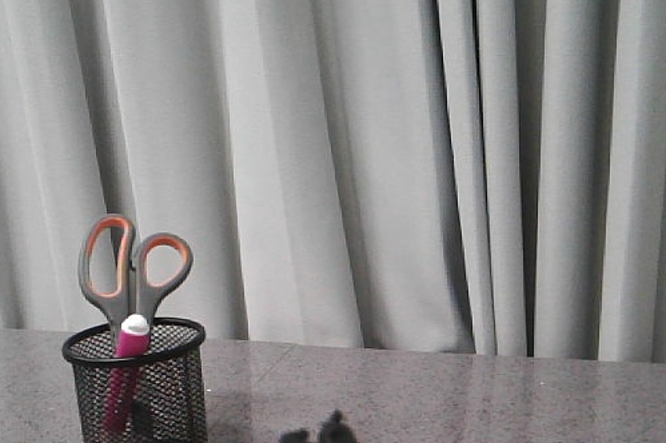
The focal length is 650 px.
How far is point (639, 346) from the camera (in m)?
0.633
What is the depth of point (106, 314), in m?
0.444
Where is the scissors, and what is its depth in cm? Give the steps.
Location: (143, 296)
Edges: (85, 240), (161, 299)
Apparent size = √((161 − 85)² + (299 − 240)²) = 96 px
Actual size ≈ 7.0 cm
Distance from the camera = focal length × actual size / apparent size = 650 × 7.0 / 96 = 47.4 cm
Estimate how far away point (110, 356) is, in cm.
43.8
